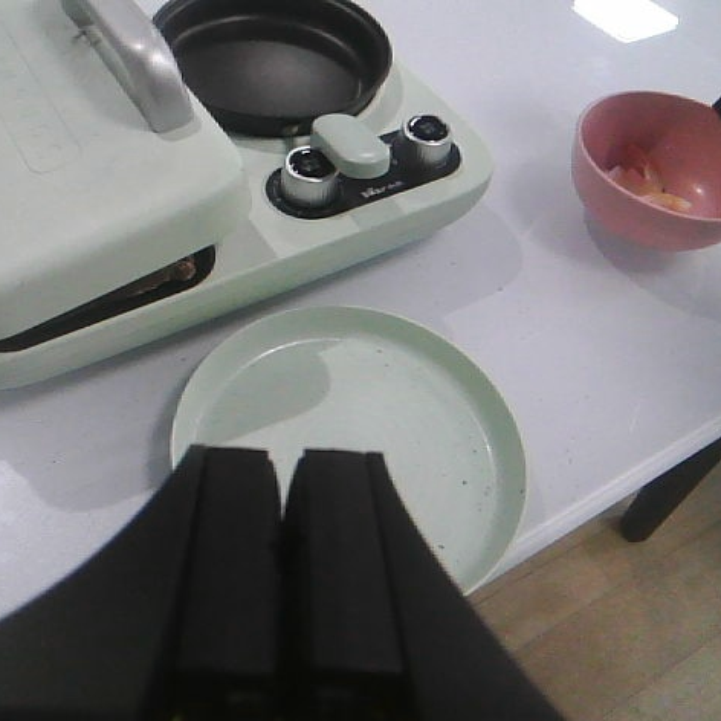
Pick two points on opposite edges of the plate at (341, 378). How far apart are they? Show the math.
True size ≈ 18.2 cm
Edge pixels: (209, 355), (524, 494)
Apparent size = √((524 − 209)² + (494 − 355)²) = 344 px
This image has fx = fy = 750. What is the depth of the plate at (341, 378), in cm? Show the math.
Distance = focal length × true size ÷ apparent size = 750 × 18.2 ÷ 344 = 39.7 cm
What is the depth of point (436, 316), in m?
0.48
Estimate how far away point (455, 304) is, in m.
0.48
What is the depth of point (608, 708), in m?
1.06
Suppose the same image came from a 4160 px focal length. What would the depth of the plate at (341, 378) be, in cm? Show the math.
Distance = focal length × true size ÷ apparent size = 4160 × 18.2 ÷ 344 = 220.1 cm
